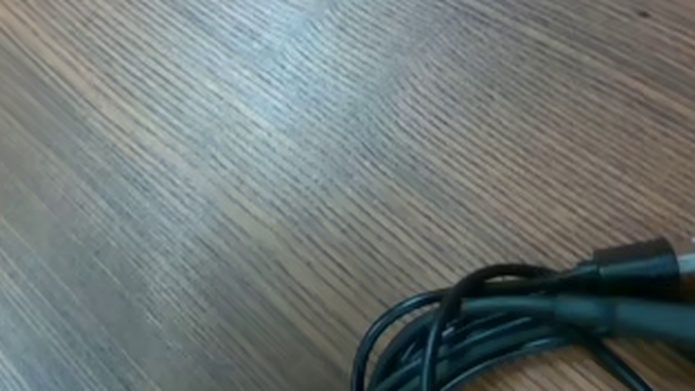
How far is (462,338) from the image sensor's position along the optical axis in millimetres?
192

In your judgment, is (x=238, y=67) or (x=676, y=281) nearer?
(x=676, y=281)

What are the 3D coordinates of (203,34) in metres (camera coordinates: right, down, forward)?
(-0.051, -0.057, 0.254)

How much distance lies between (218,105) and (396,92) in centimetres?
5.9

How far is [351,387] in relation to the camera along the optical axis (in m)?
0.203

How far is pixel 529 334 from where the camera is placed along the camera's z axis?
0.191 metres

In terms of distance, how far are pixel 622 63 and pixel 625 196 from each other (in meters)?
0.038

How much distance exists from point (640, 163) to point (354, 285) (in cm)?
8.1

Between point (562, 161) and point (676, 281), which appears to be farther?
point (562, 161)

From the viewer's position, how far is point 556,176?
0.211 meters

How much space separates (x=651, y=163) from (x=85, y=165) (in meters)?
0.178

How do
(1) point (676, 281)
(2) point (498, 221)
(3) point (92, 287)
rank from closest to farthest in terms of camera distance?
(1) point (676, 281), (2) point (498, 221), (3) point (92, 287)

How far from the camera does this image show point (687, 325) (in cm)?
17.3

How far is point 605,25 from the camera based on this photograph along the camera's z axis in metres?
0.220

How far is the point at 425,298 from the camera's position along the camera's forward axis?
0.671 feet

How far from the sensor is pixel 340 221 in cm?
22.2

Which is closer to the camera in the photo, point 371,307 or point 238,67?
point 371,307

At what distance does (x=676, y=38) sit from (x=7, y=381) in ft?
0.757

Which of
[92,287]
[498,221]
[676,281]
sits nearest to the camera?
[676,281]

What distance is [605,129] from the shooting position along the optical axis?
21.1 centimetres

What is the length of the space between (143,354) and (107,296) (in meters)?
0.025

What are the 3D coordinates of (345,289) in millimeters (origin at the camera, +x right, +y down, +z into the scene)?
(-1, 28, 215)

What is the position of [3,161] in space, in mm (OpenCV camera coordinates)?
(-132, -14, 261)
